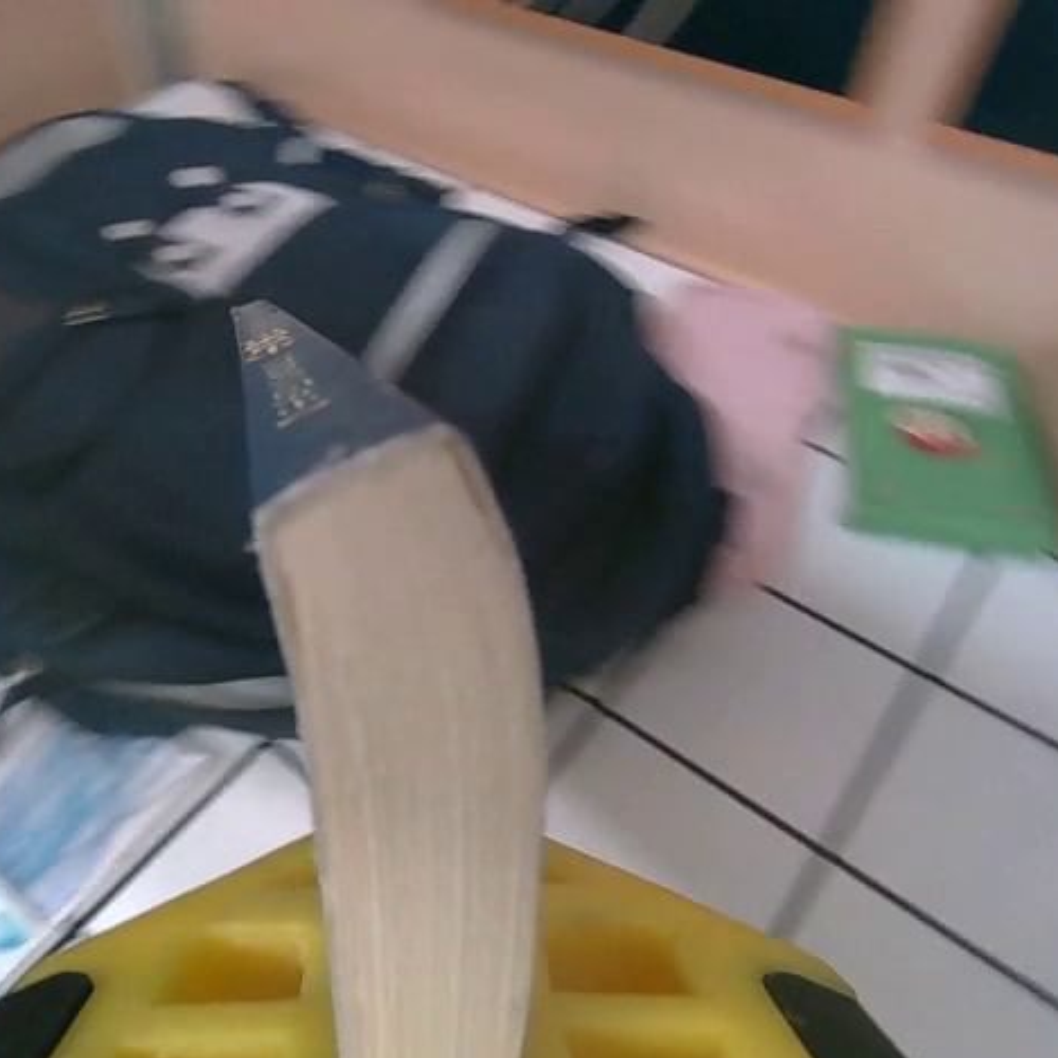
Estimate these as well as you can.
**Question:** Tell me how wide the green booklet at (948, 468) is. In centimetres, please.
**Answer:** ~9.4 centimetres

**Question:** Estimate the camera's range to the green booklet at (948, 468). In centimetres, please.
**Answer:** ~43.1 centimetres

